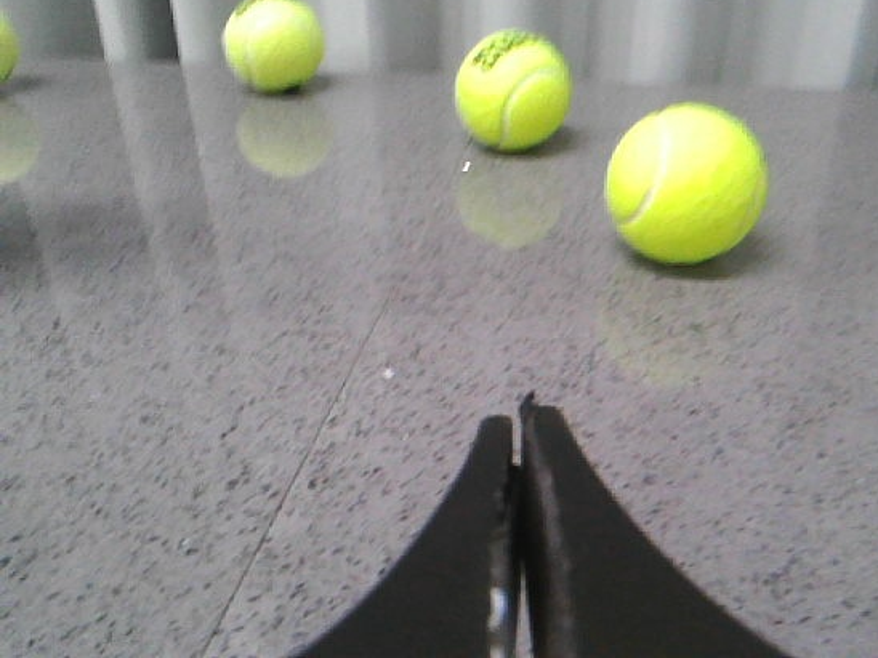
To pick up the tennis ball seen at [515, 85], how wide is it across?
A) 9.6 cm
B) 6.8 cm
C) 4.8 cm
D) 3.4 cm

B

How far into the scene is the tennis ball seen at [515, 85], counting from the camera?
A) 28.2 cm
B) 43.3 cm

B

